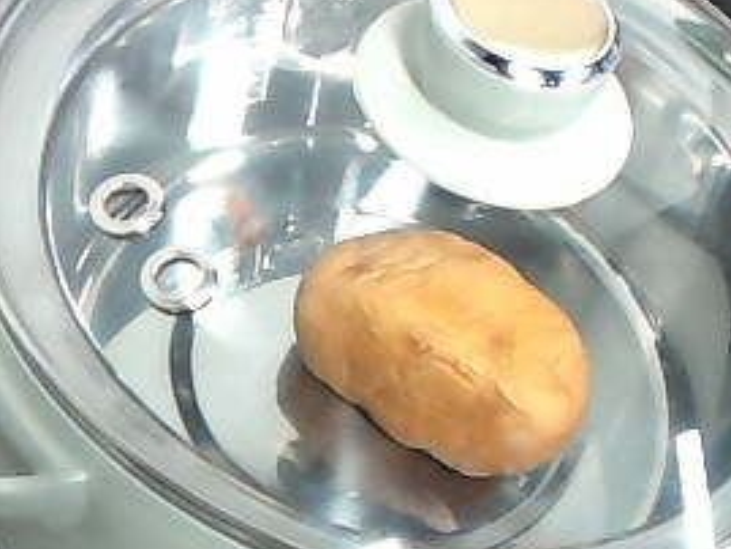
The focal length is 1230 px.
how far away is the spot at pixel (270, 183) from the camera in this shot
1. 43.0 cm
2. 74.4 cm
1
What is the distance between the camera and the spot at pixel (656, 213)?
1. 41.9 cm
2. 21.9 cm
1
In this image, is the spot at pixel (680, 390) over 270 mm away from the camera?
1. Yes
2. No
1
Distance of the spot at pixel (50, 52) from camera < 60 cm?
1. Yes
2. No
1
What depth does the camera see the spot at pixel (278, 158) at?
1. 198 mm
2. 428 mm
2
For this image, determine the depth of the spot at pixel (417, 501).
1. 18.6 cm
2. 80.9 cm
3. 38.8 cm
3
